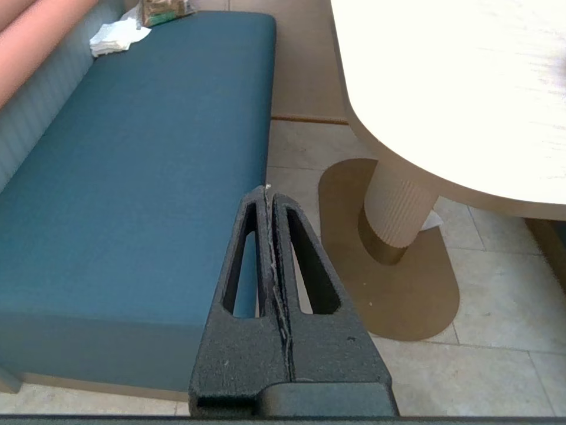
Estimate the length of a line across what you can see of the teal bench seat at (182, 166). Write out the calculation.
Real size ≈ 111.3 cm
Edge pixels: (34, 372), (274, 39)
Apparent size = √((274 - 34)² + (372 - 39)²) = 410 px
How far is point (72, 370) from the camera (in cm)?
76.8
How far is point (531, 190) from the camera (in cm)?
34.4
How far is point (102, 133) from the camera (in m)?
0.848
